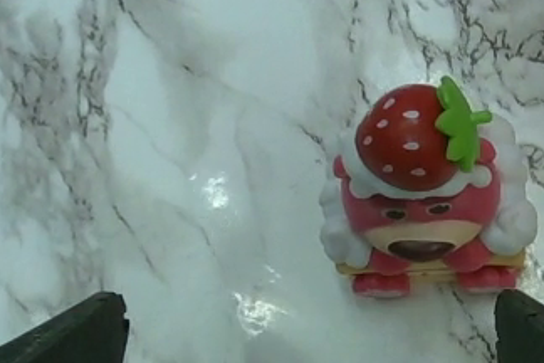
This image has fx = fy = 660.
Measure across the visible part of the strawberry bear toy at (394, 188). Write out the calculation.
Real span: about 4.9 cm
Edge pixels: (322, 192), (525, 182)
Span in the image = sqrt((525 - 322)^2 + (192 - 182)^2) = 203 px
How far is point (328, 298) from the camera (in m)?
0.19
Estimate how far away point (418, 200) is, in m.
0.14
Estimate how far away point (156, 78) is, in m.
0.22
